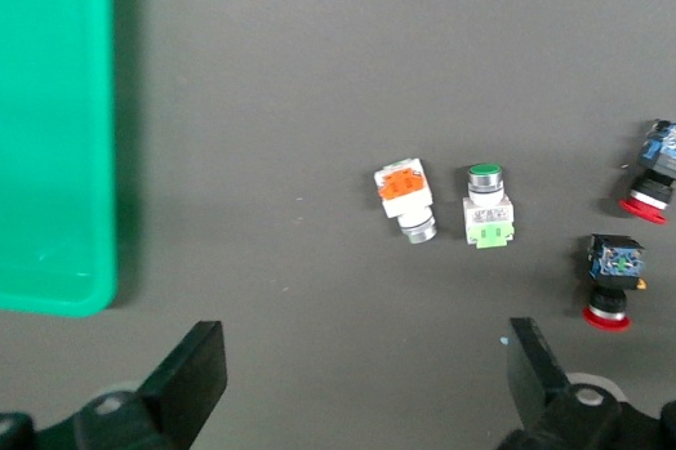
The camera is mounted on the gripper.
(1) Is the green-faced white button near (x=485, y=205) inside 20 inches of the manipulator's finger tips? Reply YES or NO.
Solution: YES.
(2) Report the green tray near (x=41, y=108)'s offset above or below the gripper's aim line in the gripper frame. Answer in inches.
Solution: Up by 3.4 inches.
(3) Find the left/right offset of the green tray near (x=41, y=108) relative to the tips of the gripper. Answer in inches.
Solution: Left by 10.9 inches.
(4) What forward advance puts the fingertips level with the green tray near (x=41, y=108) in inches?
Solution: Around 9.4 inches.
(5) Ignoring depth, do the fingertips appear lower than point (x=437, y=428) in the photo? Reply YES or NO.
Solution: NO.
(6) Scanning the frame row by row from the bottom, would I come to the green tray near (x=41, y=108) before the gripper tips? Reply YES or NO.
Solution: NO.
